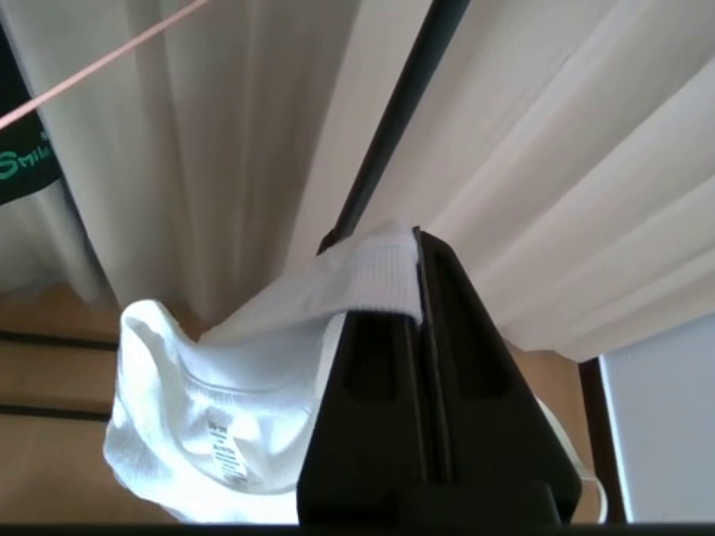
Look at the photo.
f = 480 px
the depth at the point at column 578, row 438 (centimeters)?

141.3cm

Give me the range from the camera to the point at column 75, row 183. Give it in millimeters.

746mm

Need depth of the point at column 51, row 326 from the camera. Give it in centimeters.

119.0cm

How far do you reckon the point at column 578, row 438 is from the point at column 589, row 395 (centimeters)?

13.7cm

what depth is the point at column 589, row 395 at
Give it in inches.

57.6in

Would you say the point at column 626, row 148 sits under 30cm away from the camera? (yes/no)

no

